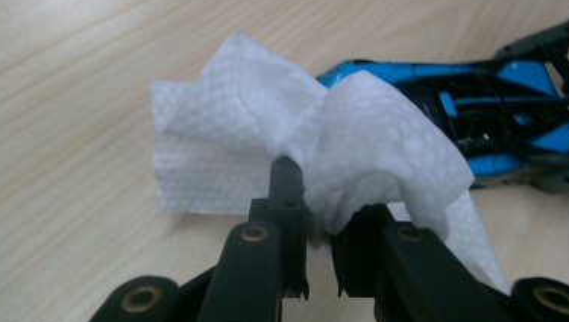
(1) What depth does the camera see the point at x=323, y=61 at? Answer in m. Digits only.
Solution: 0.186
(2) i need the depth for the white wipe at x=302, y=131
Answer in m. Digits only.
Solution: 0.092
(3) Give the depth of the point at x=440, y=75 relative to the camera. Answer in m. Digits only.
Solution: 0.157
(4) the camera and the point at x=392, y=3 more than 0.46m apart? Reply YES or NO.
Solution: NO
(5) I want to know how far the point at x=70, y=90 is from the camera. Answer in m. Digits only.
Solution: 0.152
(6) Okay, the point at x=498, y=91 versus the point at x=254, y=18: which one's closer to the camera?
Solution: point at x=498, y=91
